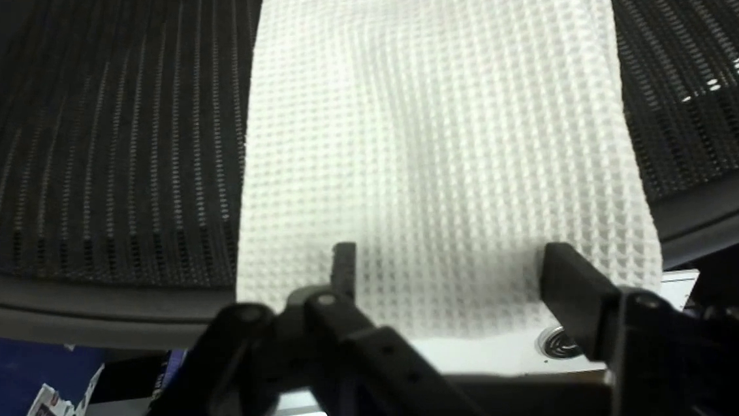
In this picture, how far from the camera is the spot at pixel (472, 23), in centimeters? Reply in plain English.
The distance between the lens and the spot at pixel (472, 23) is 18.5 centimeters.
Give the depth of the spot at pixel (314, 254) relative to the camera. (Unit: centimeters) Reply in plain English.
The distance between the lens and the spot at pixel (314, 254) is 16.6 centimeters.
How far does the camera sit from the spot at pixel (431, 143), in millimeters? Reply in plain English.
The depth of the spot at pixel (431, 143) is 171 millimeters.
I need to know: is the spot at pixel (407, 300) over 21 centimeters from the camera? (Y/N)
N
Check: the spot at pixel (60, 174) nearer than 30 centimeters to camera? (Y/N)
Y
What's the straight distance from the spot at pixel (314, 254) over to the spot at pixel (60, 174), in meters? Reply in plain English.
From the spot at pixel (314, 254) to the spot at pixel (60, 174) it is 0.141 meters.
